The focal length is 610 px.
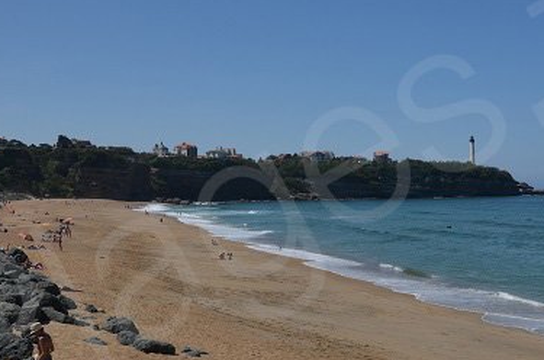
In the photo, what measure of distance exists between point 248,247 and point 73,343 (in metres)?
29.3

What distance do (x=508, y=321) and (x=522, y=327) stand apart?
876mm

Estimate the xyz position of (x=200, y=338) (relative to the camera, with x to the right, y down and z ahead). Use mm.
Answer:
(-1708, 3843, 14828)

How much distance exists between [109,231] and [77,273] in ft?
82.9

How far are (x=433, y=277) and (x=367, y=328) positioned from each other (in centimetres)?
1253

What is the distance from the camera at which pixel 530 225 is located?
64.5 meters

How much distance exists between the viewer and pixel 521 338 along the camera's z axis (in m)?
17.4

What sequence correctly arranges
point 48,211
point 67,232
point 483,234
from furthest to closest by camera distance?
point 48,211 > point 483,234 > point 67,232

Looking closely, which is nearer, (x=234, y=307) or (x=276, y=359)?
(x=276, y=359)

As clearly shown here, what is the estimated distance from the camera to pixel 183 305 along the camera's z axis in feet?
63.8

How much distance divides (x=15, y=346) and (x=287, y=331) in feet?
26.8

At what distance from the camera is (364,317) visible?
20141 millimetres

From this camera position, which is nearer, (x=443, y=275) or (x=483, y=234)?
(x=443, y=275)

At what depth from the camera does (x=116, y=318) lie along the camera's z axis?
14534 millimetres

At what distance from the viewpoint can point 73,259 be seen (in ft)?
93.8

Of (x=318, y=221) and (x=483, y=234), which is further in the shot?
(x=318, y=221)

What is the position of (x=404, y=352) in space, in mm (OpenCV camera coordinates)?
(3445, 4485, 15745)

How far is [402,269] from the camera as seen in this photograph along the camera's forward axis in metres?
32.7

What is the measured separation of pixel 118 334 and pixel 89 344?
3.21ft

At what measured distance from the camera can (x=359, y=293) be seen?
2470 centimetres

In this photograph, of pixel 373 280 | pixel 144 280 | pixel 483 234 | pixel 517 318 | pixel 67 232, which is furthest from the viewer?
pixel 483 234

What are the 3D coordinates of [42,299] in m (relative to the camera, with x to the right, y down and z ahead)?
(-5.29, 2.77, 14.37)

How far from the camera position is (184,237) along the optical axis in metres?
47.0
